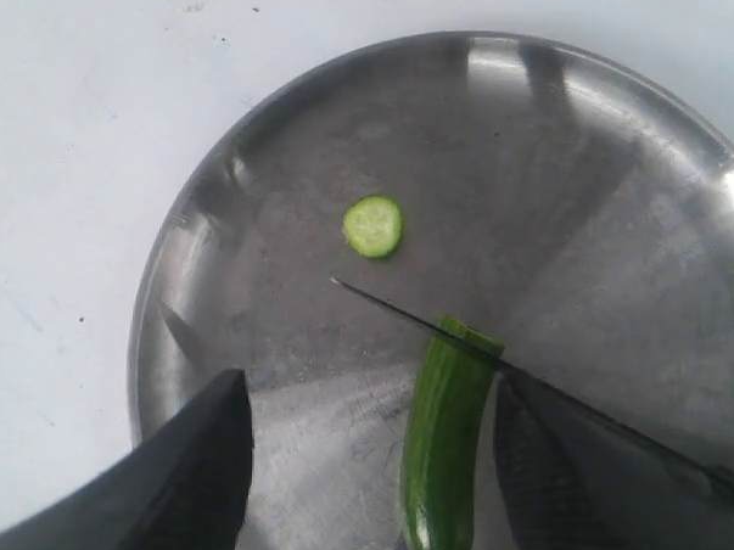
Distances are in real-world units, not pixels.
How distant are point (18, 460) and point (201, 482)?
0.170 metres

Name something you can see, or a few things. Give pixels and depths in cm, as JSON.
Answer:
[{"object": "slim all-black kitchen knife", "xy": [392, 308], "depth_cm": 23.3}, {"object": "slender green chilli", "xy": [443, 465], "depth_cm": 19.9}]

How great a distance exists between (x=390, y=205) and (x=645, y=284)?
0.343ft

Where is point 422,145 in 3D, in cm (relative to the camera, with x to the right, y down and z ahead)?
(2.3, -5.4, 24.7)

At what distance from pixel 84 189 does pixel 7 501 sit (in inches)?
4.65

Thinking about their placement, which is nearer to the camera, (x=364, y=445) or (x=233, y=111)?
(x=364, y=445)

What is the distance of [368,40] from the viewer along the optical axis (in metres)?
0.264

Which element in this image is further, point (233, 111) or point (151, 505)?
point (233, 111)

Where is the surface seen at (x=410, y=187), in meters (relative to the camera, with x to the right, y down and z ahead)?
(0.018, -0.036, 0.244)

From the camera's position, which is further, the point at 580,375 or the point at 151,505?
the point at 580,375

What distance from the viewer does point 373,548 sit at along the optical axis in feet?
0.704

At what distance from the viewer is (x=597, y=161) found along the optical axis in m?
0.246

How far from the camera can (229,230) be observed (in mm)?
237

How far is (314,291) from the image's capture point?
0.234 meters

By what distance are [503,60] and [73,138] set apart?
18.1cm

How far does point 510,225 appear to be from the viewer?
24.1 centimetres

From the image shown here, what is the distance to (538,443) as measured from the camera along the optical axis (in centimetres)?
9.1

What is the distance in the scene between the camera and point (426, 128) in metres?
0.249
